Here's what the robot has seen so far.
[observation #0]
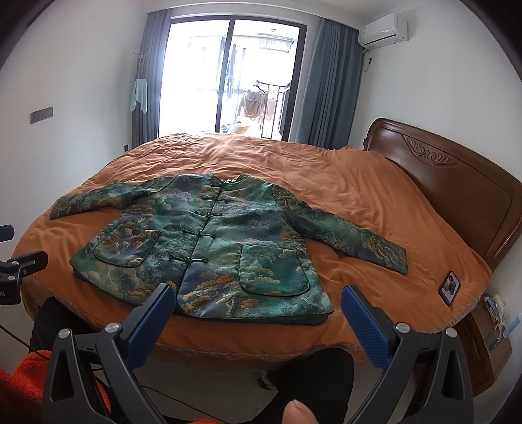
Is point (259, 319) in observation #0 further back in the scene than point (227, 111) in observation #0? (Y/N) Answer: N
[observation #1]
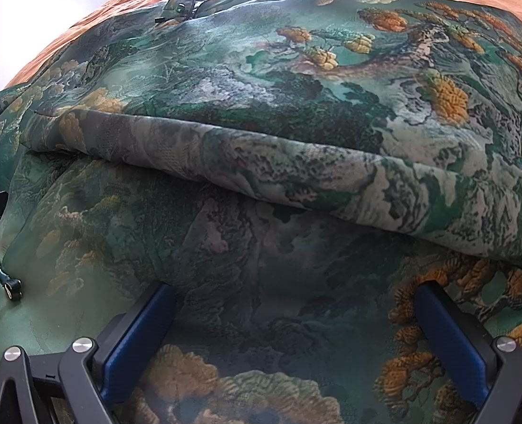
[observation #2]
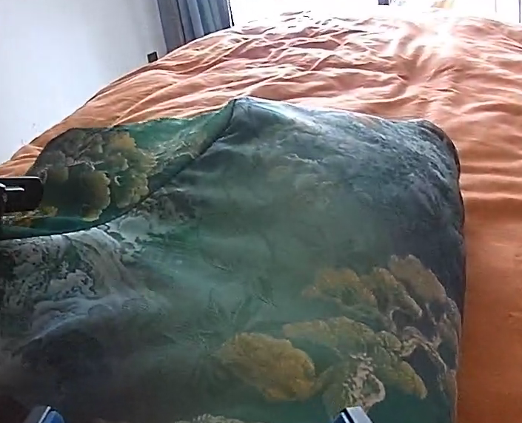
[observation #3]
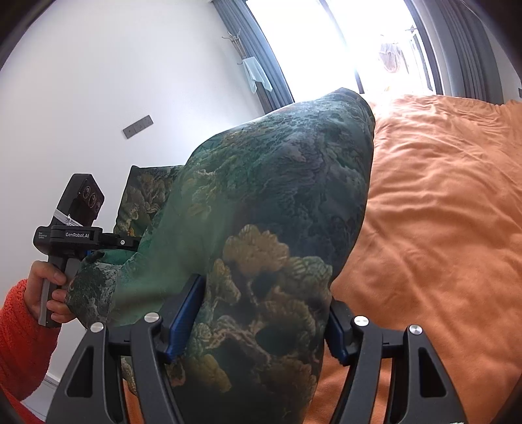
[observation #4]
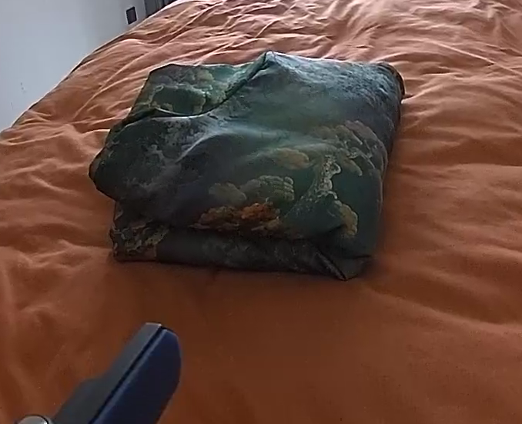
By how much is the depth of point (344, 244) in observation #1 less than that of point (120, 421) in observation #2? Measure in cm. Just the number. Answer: 6
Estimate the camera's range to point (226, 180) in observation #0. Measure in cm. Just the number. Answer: 81
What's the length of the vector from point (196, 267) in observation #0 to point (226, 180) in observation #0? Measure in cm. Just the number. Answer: 51
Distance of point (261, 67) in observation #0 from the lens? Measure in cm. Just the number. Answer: 232
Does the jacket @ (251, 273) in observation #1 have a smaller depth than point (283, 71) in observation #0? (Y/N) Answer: Y
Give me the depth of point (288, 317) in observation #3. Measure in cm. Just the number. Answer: 7
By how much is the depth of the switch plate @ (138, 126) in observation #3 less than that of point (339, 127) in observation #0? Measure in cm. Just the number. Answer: 114
